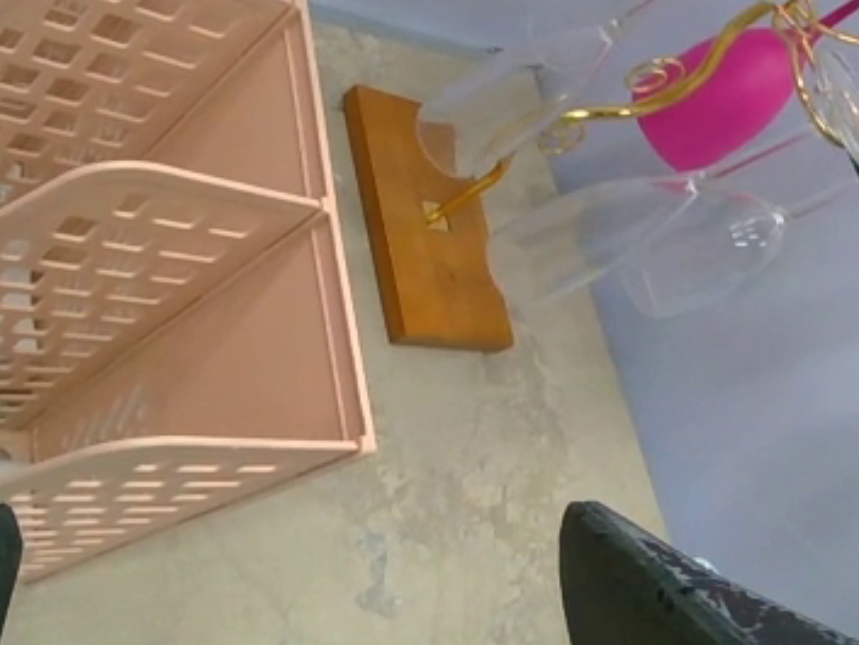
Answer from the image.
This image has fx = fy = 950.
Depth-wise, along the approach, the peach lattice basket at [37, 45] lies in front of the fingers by 22.4 centimetres.
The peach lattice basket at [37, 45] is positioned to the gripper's left.
